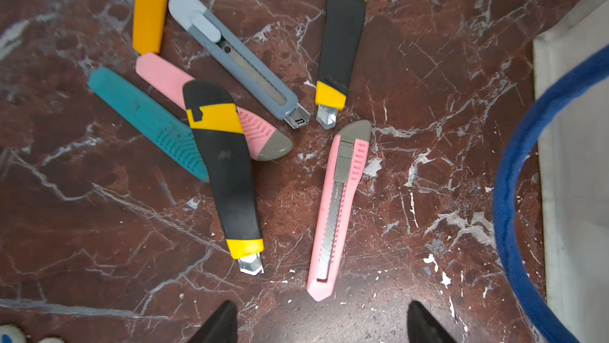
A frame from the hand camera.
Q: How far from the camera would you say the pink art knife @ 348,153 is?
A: 21.8 centimetres.
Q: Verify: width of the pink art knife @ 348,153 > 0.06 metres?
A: No.
